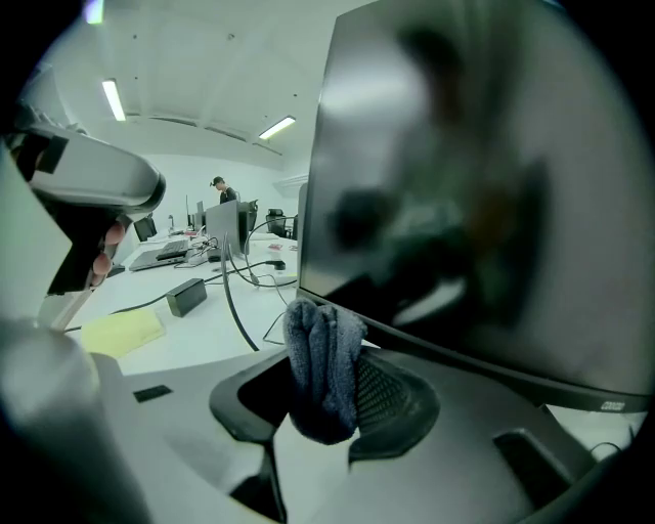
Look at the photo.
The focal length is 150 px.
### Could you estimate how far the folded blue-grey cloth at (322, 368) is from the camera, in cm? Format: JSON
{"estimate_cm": 7.2}

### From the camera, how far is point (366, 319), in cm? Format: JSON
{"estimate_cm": 9.8}

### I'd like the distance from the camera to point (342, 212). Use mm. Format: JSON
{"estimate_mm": 100}

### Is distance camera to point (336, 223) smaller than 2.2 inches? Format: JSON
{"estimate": false}

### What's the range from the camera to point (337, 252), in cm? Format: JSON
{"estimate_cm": 10.6}

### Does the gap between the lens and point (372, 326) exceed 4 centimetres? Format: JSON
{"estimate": true}

